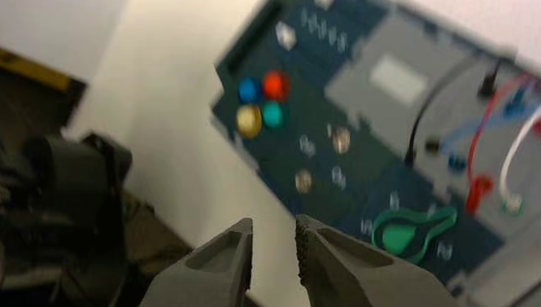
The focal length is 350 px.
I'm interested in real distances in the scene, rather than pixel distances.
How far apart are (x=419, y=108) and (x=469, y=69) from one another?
4.5 centimetres

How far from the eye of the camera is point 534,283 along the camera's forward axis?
9.97 inches

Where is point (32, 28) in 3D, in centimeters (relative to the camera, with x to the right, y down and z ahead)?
(-41.1, -21.7, 58.2)

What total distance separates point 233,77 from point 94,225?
0.290 m

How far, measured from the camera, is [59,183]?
1.289 feet

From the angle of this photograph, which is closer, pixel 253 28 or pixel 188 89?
pixel 253 28

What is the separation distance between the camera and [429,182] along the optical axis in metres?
0.277

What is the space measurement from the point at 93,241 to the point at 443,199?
450mm

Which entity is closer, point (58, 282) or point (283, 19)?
point (283, 19)

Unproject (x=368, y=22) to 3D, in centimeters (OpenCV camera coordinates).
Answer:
(9.0, -12.1, 32.9)

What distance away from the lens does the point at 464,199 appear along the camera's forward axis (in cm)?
26.2

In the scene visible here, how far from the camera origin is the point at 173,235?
1.669ft

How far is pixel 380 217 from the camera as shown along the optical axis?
0.949 ft

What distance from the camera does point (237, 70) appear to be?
398mm

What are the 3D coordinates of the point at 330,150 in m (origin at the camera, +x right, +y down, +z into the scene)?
(0.055, -0.003, 0.322)

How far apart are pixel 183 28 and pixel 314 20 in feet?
0.939

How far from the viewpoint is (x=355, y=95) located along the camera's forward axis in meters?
0.321

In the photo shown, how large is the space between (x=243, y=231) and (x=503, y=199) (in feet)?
0.723

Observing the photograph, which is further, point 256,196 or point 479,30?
point 256,196

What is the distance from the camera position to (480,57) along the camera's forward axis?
0.277 meters

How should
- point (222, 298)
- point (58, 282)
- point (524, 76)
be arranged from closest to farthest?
1. point (222, 298)
2. point (524, 76)
3. point (58, 282)

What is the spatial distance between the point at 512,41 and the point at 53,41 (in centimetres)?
68.1

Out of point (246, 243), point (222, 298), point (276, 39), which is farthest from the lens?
point (276, 39)
